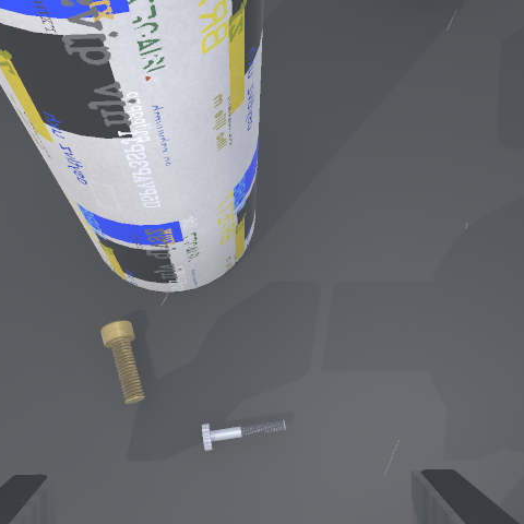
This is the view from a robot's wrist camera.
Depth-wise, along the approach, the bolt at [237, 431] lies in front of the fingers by 3.5cm.
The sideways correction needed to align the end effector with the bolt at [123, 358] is 3.2cm to the left.
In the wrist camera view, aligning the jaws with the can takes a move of 1.6cm to the left and 8.0cm up.
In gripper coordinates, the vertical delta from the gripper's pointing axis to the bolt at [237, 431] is 0.8cm up.
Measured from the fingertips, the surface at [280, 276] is 7.8cm away.
